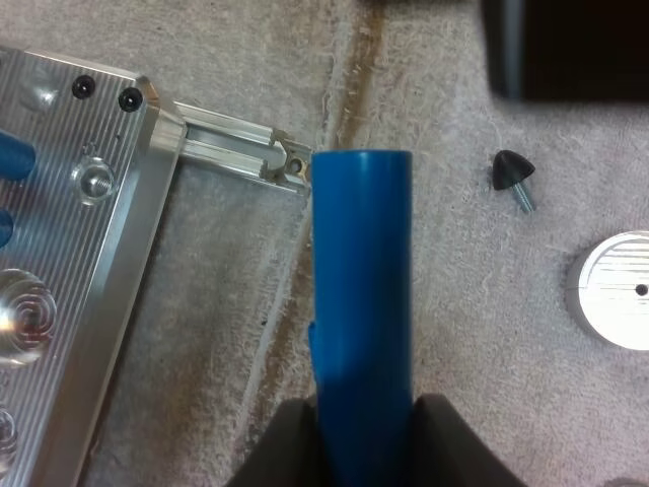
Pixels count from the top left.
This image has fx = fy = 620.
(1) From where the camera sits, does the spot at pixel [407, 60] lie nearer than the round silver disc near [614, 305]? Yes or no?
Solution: no
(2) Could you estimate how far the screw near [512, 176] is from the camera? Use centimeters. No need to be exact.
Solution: 28 cm
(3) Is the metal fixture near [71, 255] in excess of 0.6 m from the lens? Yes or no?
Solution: no
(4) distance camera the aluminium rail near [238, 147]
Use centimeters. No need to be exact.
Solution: 29 cm
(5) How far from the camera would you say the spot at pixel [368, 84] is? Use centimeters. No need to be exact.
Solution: 31 cm
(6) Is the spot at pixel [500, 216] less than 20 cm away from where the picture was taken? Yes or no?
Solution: no
